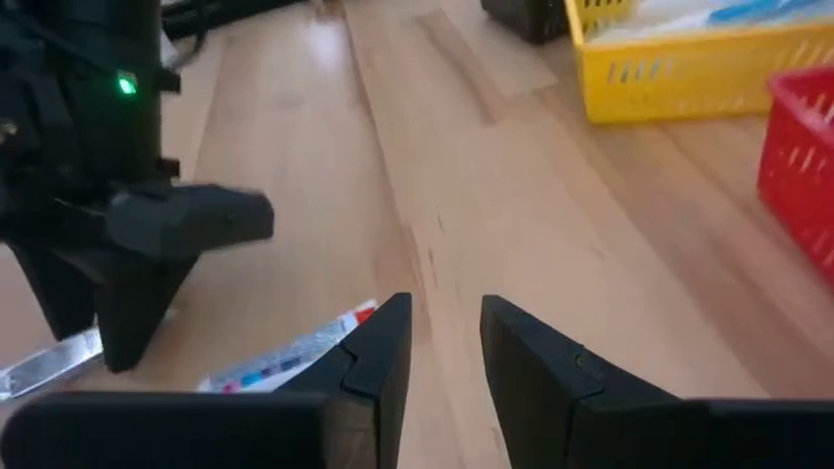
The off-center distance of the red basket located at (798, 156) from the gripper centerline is 5.6 inches right.
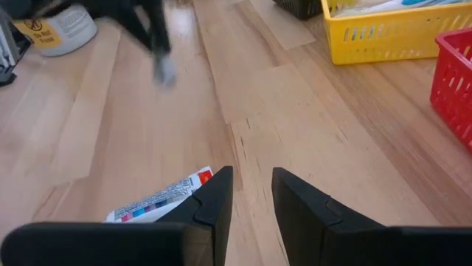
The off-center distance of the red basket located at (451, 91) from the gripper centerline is 5.7 inches right.
